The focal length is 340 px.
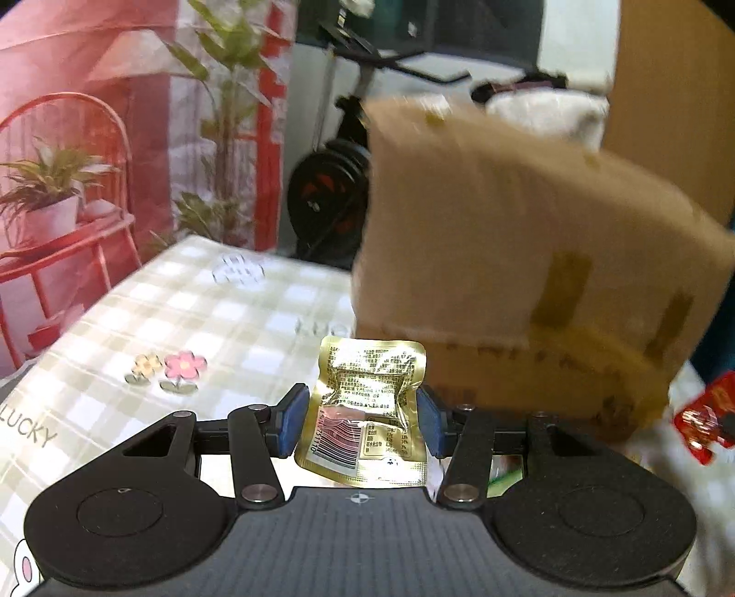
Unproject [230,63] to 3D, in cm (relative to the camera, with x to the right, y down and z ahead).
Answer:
(-35.3, -64.5, 67.8)

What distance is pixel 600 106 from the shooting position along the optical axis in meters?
0.565

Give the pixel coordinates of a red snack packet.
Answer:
(703,418)

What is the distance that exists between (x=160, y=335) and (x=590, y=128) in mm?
904

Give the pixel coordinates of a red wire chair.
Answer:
(92, 231)

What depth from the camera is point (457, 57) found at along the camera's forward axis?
1.018 metres

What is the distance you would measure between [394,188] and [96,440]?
0.294m

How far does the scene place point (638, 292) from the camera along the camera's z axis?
173 mm

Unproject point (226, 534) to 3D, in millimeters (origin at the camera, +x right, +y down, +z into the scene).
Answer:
(-24, 39, 47)

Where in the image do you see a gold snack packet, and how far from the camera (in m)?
(370, 413), 0.132 m

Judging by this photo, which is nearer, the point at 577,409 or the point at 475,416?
the point at 475,416

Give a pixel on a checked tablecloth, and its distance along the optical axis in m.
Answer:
(193,312), 0.358 m

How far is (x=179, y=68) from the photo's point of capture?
22.85 inches

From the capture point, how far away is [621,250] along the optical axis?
161 mm

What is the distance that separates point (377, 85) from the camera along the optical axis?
1224 millimetres

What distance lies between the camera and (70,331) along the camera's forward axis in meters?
0.292

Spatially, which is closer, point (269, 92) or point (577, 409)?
point (577, 409)

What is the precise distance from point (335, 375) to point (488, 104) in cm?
95.6

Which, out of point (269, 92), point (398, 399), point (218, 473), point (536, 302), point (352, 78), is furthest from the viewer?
point (352, 78)

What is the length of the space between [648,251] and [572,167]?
7.8 cm

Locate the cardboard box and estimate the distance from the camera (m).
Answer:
[528, 256], 0.176 m

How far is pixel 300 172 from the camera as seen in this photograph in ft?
4.180
